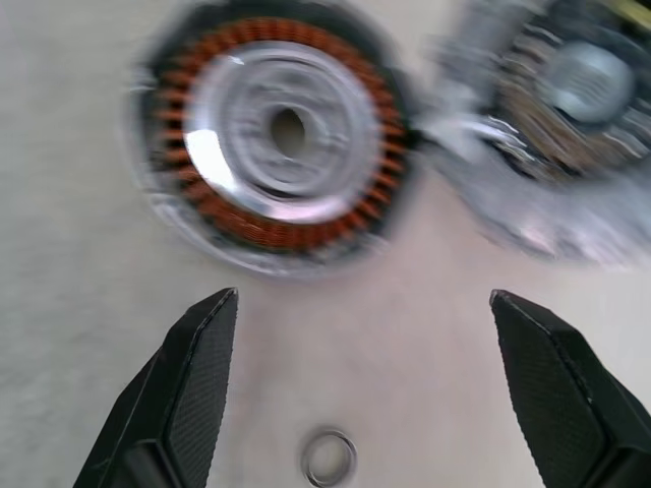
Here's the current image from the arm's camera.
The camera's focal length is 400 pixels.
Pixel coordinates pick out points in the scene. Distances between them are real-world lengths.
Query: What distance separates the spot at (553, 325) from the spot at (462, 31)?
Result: 10.2 centimeters
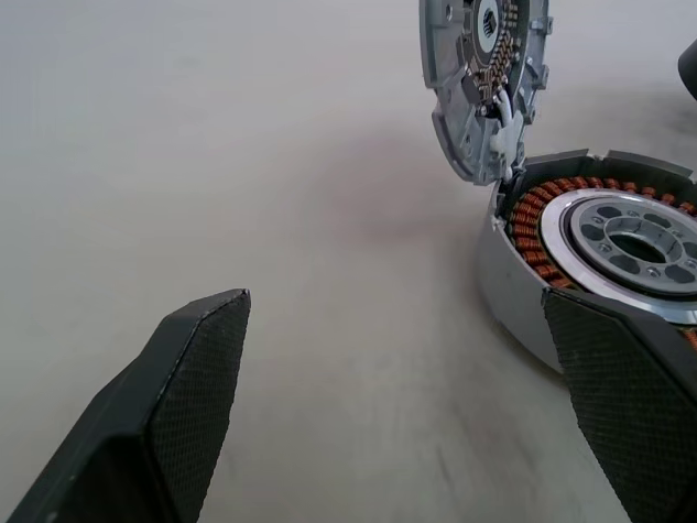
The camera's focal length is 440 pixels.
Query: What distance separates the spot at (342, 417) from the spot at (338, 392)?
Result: 0.6 centimeters
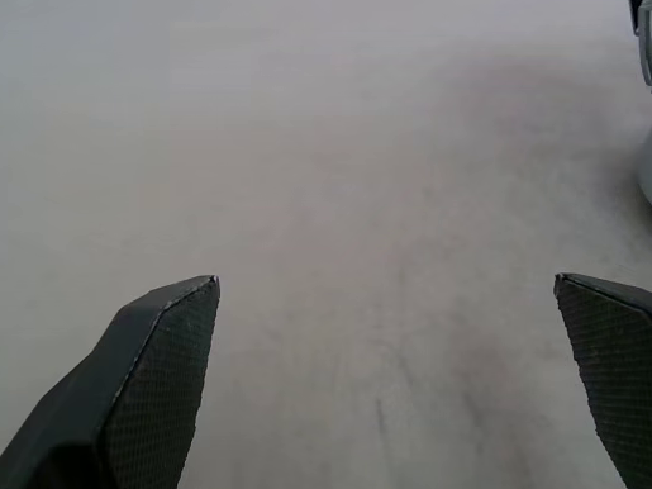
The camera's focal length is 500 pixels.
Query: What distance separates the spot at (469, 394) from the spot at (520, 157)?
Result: 9.4 centimeters
